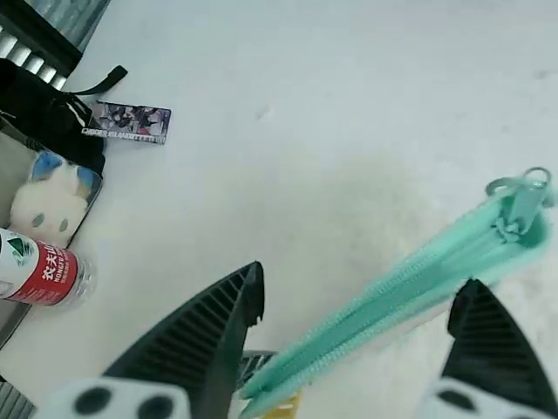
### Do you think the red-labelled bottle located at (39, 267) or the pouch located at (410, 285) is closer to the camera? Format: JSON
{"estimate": "pouch"}

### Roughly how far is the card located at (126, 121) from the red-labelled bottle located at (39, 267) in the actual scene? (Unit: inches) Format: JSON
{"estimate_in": 8.1}

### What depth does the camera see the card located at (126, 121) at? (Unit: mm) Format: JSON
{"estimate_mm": 502}

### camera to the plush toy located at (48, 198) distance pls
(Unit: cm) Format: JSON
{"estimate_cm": 44.8}

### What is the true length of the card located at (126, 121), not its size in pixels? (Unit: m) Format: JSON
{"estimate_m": 0.095}

